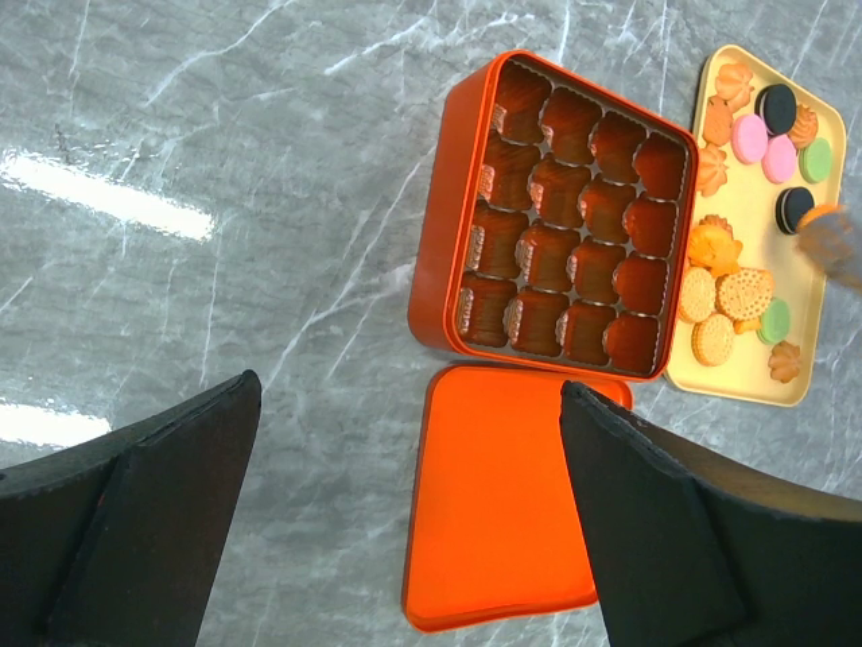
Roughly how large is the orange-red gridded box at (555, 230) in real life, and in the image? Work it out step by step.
Actual span ≈ 18.3 cm
Edges: (532, 365), (583, 79)
Span in pixels = sqrt((583 - 532)^2 + (365 - 79)^2) = 291 px
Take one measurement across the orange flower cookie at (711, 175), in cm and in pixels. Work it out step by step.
Actual span ≈ 4.4 cm
Edges: (711, 144), (711, 194)
Span in pixels = 194 - 144 = 50 px
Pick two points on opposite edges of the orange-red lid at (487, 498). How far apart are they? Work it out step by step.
Actual span ≈ 19.4 cm
Edges: (473, 366), (501, 618)
Span in pixels = sqrt((501 - 473)^2 + (618 - 366)^2) = 254 px
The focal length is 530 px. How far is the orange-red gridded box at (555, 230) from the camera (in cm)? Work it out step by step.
Distance from the camera = focal length * actual span / span in pixels = 530 * 18.3 / 291 = 33.3 cm
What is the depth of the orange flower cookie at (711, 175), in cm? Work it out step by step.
Distance from the camera = focal length * actual span / span in pixels = 530 * 4.4 / 50 = 46.6 cm
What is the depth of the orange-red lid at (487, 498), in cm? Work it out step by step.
Distance from the camera = focal length * actual span / span in pixels = 530 * 19.4 / 254 = 40.5 cm
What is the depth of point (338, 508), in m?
0.336
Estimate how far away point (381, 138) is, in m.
0.335
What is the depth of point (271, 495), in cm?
31.7
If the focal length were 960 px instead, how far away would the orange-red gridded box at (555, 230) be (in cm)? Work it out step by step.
Distance from the camera = focal length * actual span / span in pixels = 960 * 18.3 / 291 = 60.4 cm
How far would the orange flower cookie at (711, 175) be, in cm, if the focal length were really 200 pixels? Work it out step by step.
Distance from the camera = focal length * actual span / span in pixels = 200 * 4.4 / 50 = 17.6 cm
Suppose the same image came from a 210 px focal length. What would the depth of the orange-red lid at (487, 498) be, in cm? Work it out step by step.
Distance from the camera = focal length * actual span / span in pixels = 210 * 19.4 / 254 = 16.0 cm
